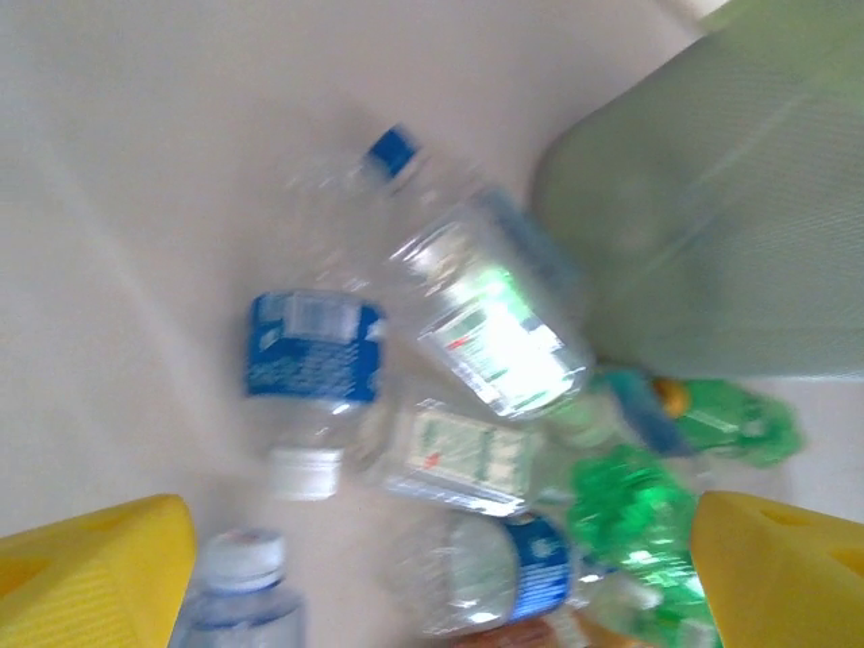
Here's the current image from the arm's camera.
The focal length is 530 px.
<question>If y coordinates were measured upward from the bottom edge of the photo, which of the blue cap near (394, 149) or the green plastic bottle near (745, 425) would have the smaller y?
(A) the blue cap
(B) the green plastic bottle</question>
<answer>(B)</answer>
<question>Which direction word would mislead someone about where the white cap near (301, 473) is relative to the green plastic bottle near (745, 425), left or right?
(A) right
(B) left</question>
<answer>(A)</answer>
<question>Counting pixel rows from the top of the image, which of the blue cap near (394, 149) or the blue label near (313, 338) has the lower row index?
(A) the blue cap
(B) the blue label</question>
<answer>(A)</answer>
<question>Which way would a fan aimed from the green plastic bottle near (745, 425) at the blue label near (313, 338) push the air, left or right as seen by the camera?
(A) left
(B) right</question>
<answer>(A)</answer>
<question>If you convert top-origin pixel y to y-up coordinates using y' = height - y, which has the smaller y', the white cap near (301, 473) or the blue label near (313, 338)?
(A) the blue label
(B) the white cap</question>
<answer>(B)</answer>
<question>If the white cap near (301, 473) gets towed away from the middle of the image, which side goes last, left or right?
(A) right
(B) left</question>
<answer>(A)</answer>
